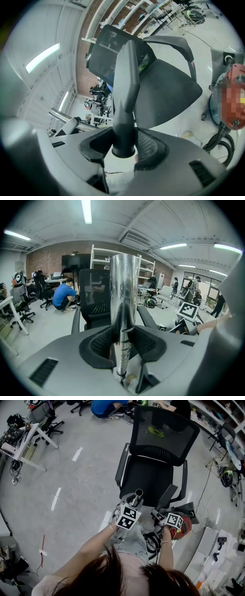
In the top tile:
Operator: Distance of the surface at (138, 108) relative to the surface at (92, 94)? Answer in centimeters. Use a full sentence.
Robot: Between the surface at (92, 94) and the surface at (138, 108), the distance is 261.2cm.
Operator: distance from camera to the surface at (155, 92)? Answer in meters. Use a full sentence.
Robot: In this image, the depth of the surface at (155, 92) is roughly 0.395m.
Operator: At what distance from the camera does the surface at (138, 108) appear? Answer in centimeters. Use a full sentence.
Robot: The z-distance from the camera to the surface at (138, 108) is 49.8cm.
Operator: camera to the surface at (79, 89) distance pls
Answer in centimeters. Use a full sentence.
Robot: The surface at (79, 89) is at a depth of 432.0cm.
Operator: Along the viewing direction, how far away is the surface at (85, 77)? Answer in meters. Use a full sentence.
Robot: Along the camera's viewing axis, the surface at (85, 77) is 3.414m out.
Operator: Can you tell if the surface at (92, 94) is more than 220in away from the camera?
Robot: No
